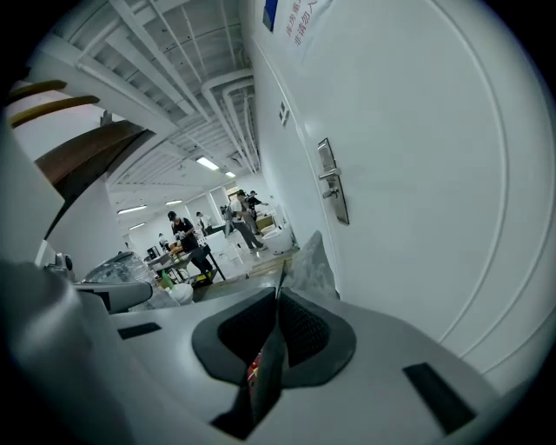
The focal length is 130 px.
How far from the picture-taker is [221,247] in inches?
167.27

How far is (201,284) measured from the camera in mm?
1899

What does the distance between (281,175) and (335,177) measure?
121.5 centimetres

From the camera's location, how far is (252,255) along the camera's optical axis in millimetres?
3129

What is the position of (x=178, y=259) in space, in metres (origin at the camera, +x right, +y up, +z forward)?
(-1.647, -0.586, 1.783)

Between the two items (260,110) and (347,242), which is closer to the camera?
(347,242)

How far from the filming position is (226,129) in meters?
1.708

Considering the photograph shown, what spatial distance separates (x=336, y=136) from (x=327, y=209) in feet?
1.181

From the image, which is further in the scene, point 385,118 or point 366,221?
point 366,221

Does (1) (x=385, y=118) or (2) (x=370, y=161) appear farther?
(2) (x=370, y=161)

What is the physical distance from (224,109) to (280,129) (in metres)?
1.108

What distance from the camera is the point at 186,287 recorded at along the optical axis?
1.215m

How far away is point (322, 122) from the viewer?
1.235 feet

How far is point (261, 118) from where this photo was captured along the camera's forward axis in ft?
4.275

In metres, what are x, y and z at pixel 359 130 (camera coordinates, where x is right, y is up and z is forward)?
(0.197, 0.231, 0.258)

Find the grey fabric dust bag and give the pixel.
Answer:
(310,262)

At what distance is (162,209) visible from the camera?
3.689 metres

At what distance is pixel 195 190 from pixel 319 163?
15.233ft
